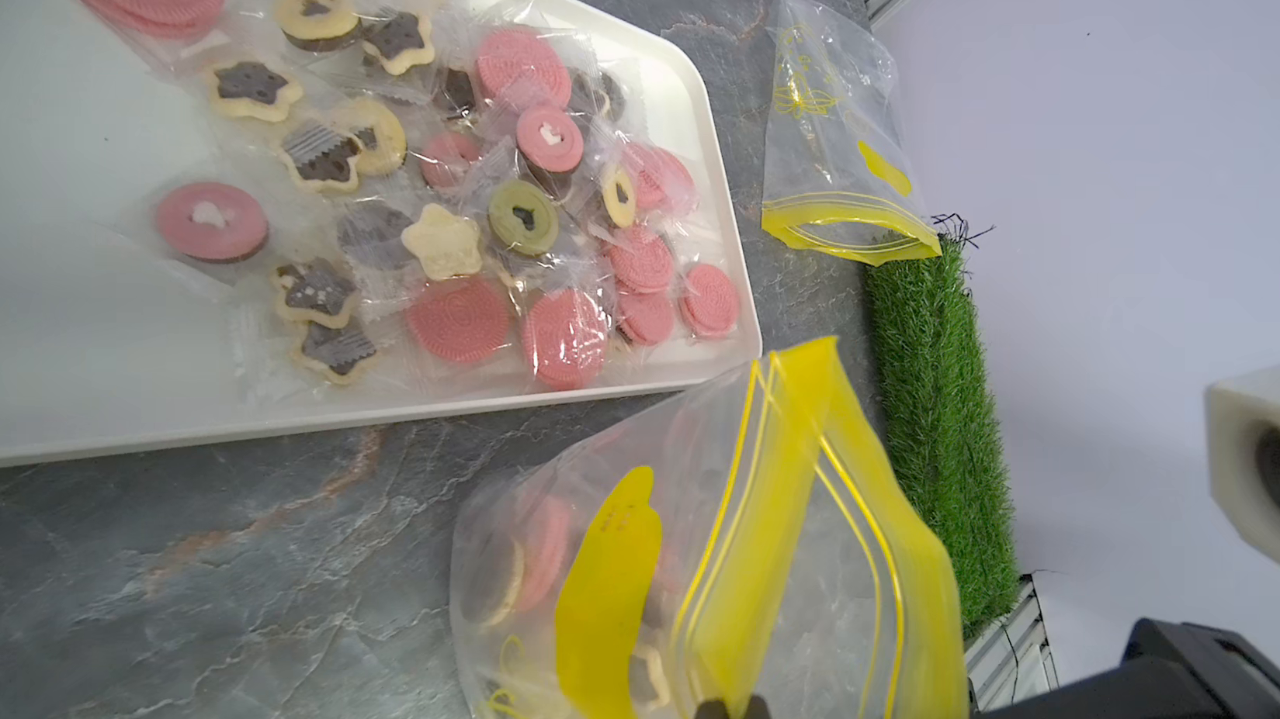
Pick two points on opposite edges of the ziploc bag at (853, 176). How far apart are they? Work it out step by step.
Physical size: about 20.7 cm
Edges: (849, 258), (861, 28)
Size in the image = sqrt((861 - 849)^2 + (258 - 28)^2) = 230 px
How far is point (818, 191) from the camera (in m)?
0.418
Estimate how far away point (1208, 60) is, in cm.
48.6
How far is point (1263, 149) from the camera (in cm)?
47.1
